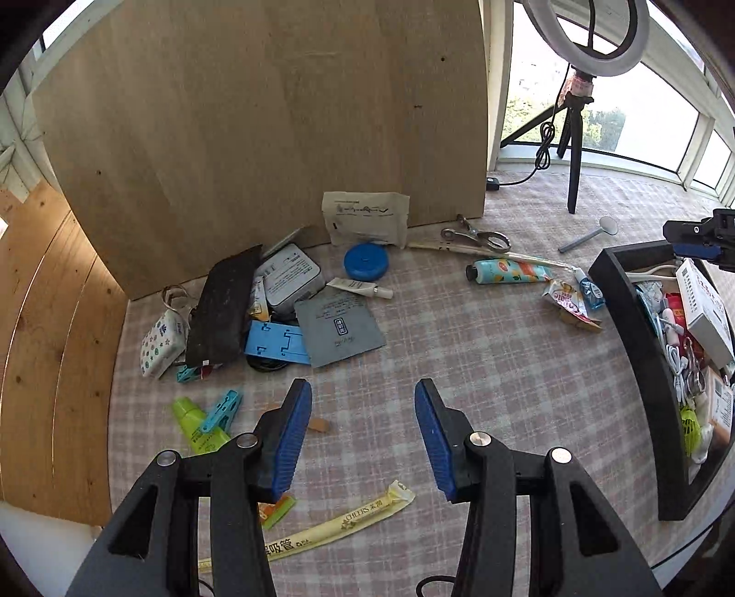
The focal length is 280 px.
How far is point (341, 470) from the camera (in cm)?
20.7
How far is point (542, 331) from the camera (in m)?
0.24
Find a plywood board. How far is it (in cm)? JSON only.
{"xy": [257, 119], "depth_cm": 20.6}
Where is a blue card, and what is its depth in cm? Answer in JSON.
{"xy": [276, 342], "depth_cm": 25.5}
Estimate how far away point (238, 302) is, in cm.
25.5
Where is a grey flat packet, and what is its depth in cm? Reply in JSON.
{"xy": [340, 323], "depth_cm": 26.9}
